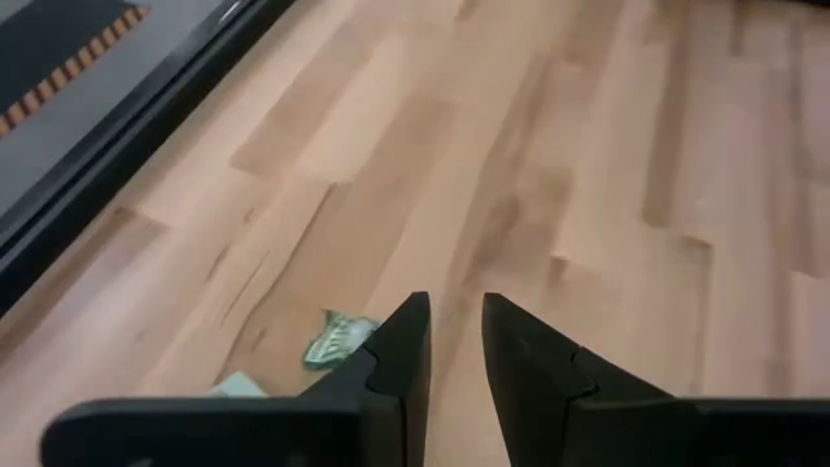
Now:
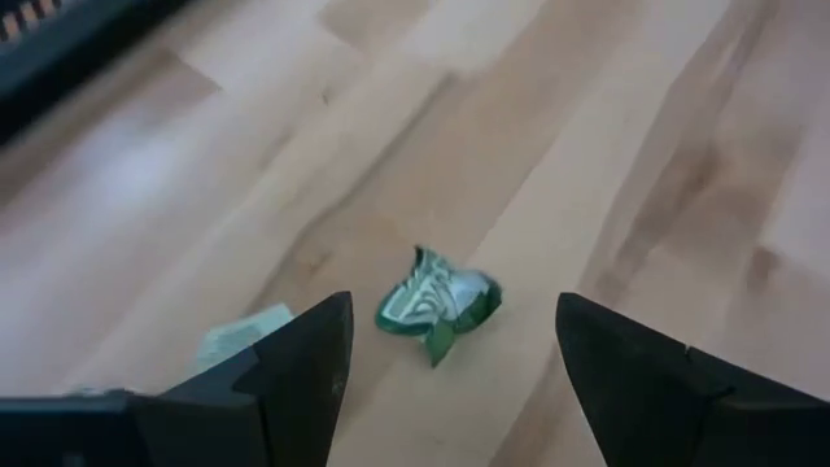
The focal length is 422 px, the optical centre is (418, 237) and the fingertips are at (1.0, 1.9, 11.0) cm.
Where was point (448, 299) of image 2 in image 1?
[349, 339]
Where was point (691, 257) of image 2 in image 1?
[511, 274]
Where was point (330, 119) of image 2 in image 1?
[252, 235]
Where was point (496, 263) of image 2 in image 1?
[381, 308]
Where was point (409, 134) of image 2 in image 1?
[309, 233]
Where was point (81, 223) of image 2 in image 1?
[77, 350]
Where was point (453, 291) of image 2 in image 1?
[353, 333]
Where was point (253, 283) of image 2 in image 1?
[216, 363]
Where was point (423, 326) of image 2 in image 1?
[332, 361]
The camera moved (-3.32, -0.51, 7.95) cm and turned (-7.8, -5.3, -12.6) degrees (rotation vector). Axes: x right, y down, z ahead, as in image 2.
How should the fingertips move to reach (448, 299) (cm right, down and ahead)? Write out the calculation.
Match in image 1: (349, 339)
Lens distortion: small
Without the rotation = (349, 339) rotated by (7.8, 5.3, 12.6) degrees = (376, 267)
Disparity in x = 376 - 448 = -72 px
Pixels from centre = 376 - 418 = -42 px
Depth = (focal length · move right - pixels from centre · move ahead) / disparity = (422 · (-3.32) - (-42) · 7.95) / (-72) = (-1401.04 - (-333.9)) / (-72) = -1067.14 / (-72) = 14.8 cm
Right of the camera = (x - centre x) · depth / focal length = (448 - 418) · 14.8 / 422 = 1.1 cm
Down from the camera = (y - centre y) · depth / focal length = (299 - 237) · 14.8 / 422 = 2.2 cm
Offset = (right, down, depth) - fingertips = (1.1, 2.2, 14.8) - (1.0, 1.9, 11.0) = (0.1, 0.3, 3.8) cm
Would the fingertips close on that exact spot? no
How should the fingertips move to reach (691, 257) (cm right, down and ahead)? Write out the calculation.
Match in image 1: (511, 274)
Lens distortion: small
Without the rotation = (511, 274) rotated by (7.8, 5.3, 12.6) degrees = (548, 241)
Disparity in x = 548 - 691 = -143 px
Pixels from centre = 548 - 418 = 130 px
Depth = (focal length · move right - pixels from centre · move ahead) / disparity = (422 · (-3.32) - 130 · 7.95) / (-143) = (-1401.04 - 1033.5) / (-143) = -2434.54 / (-143) = 17.0 cm
Right of the camera = (x - centre x) · depth / focal length = (691 - 418) · 17.0 / 422 = 11.0 cm
Down from the camera = (y - centre y) · depth / focal length = (257 - 237) · 17.0 / 422 = 0.8 cm
Offset = (right, down, depth) - fingertips = (11.0, 0.8, 17.0) - (1.0, 1.9, 11.0) = (10.0, -1.1, 6.0) cm
Would the fingertips close on that exact spot? no
